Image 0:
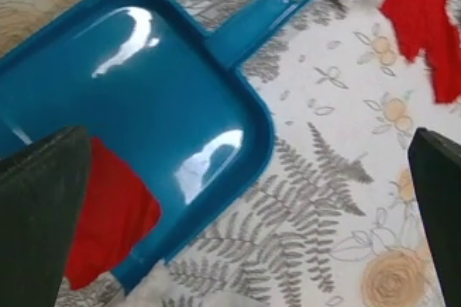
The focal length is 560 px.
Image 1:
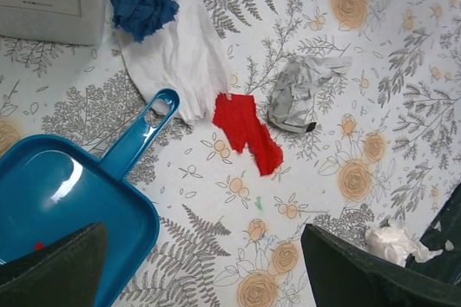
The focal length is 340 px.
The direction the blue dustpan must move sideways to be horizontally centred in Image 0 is right.
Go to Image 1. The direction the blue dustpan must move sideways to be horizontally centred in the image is right.
